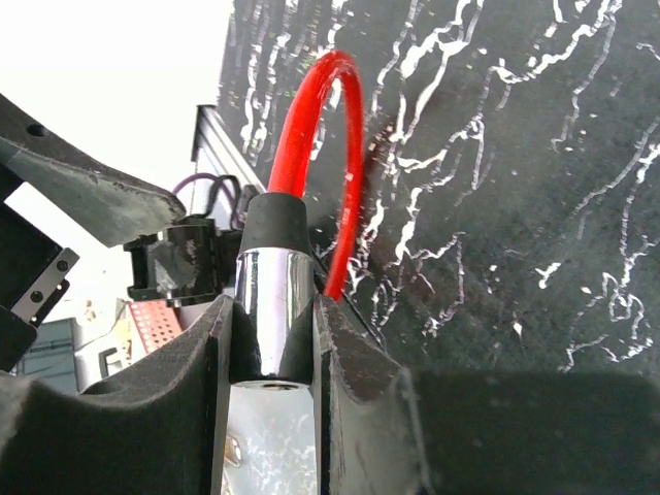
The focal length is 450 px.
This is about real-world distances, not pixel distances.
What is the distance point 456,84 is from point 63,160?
21.4 centimetres

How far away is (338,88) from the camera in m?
0.368

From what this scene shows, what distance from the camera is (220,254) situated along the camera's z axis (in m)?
0.437

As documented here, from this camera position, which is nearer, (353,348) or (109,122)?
(353,348)

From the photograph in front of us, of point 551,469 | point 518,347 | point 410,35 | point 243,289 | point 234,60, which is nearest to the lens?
point 551,469

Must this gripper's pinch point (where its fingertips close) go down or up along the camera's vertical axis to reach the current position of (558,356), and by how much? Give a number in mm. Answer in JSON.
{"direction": "down", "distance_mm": 35}

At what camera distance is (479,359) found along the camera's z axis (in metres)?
0.268

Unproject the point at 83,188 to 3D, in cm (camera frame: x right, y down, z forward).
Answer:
(-10.9, -2.6, 18.8)

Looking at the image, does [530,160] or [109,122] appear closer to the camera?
[530,160]

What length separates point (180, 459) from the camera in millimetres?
64

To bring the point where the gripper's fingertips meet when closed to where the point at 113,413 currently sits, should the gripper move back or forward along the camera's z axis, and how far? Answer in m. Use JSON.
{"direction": "back", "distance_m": 0.106}

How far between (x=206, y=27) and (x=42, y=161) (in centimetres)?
49.2

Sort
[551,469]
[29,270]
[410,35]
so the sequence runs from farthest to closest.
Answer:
[410,35] > [29,270] > [551,469]

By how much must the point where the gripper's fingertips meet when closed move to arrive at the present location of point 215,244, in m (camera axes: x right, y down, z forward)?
(-0.093, -0.022, 0.279)

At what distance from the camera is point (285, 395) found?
1.643ft

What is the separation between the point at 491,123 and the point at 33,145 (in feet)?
0.745

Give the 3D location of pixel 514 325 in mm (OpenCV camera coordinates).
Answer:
(99, 42, 247)

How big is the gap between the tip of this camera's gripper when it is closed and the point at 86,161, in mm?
111

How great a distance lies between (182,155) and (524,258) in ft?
1.940

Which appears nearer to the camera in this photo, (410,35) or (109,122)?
(410,35)

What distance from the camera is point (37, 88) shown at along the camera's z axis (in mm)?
542

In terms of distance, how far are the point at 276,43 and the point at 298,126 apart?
1.089 ft

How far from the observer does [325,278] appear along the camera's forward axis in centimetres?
41.1

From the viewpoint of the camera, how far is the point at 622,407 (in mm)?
34

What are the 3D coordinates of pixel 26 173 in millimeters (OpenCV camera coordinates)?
(-138, -34, 192)

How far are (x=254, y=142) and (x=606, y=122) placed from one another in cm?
38.4

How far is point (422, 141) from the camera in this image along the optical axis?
0.295 metres
